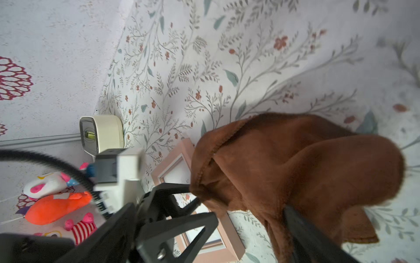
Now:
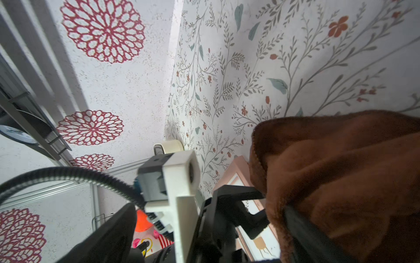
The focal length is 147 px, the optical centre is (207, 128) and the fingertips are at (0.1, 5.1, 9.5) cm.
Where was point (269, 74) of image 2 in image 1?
[226, 66]
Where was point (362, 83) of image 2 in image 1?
[287, 89]
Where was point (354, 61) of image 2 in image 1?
[285, 71]
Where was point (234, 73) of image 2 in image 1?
[194, 56]
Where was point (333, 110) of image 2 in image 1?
[267, 106]
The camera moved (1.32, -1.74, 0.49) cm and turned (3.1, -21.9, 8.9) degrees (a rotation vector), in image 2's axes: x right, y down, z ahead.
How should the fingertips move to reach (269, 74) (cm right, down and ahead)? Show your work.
In image 1: (226, 66)
Lens distortion: small, but non-square pixels can throw off triangulation
Depth ≈ 19.2 cm
Right of the camera ≈ 8.1 cm
Down from the camera ≈ -6.6 cm
Offset = (right, down, depth) − fingertips = (8.1, -6.6, 19.2) − (0.1, 5.1, 9.5) = (8.0, -11.7, 9.7) cm
Between the fingers? no
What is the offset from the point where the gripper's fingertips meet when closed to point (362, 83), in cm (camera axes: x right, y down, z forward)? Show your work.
In image 1: (287, 89)
Lens distortion: small
Corrected for the turn = (287, 89) rotated by (-3.1, 21.9, -8.9) degrees = (371, 64)
Disparity in y = 64 − 83 = -19 px
Pixels from centre = 64 − 128 = -64 px
Depth = (focal length × move down − pixels from centre × move ahead) ÷ disparity = (147 × (-1.74) − (-64) × 0.49) ÷ (-19) = (-255.78 − (-31.36)) ÷ (-19) = -224.42 ÷ (-19) = 11.8 cm
Right of the camera ≈ 12.5 cm
Down from the camera ≈ -3.4 cm
Offset = (right, down, depth) − fingertips = (12.5, -3.4, 11.8) − (0.1, 5.1, 9.5) = (12.4, -8.5, 2.3) cm
Between the fingers? no
